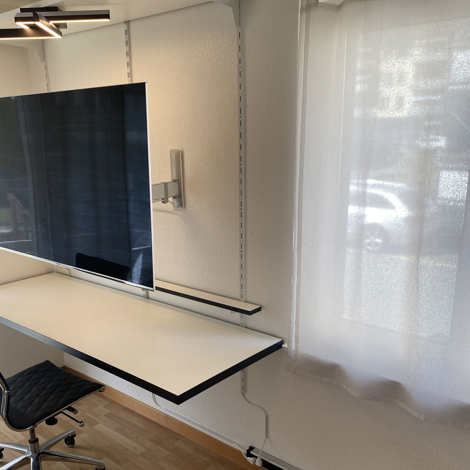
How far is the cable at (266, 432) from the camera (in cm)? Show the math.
Edge pixels: (244, 390), (257, 465)
Physical span: about 39.2 cm
Span in pixels = sqrt((257 - 244)^2 + (465 - 390)^2) = 76 px
Focal length: about 520 px
Distance from the camera = focal length * physical span / span in pixels = 520 * 39.2 / 76 = 268.2 cm
